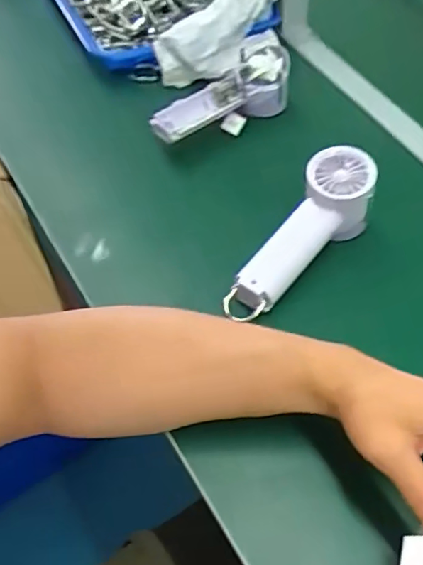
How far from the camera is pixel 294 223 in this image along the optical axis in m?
0.487

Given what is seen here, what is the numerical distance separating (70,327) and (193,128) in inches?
12.14

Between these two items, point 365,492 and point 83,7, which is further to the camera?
point 83,7

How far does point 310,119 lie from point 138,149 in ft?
0.878

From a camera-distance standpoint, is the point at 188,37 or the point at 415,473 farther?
the point at 188,37

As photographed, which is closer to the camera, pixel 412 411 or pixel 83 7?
pixel 412 411

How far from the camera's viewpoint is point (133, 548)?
1.757 feet

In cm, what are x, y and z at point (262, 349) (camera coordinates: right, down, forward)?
(3.5, 4.7, 35.8)

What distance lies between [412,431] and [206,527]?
0.489m

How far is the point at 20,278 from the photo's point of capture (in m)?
0.614

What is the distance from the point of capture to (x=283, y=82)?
65.7 centimetres

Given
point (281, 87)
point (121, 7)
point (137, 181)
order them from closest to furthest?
point (281, 87)
point (121, 7)
point (137, 181)

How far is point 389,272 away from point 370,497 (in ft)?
0.796

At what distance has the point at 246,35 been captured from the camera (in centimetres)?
73.5

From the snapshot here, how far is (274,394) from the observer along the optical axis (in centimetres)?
35.2

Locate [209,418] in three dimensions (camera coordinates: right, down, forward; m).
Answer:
(-0.002, 0.101, 0.381)

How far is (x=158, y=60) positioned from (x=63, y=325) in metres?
0.432

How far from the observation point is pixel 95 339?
15.03 inches

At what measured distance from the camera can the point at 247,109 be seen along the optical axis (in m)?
0.650

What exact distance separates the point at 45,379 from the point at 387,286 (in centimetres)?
33.6

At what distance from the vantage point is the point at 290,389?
0.347 meters

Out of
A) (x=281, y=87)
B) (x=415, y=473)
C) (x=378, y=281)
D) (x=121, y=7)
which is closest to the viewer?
(x=415, y=473)

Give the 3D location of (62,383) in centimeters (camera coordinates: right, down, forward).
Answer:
(-10.2, 7.3, 37.9)
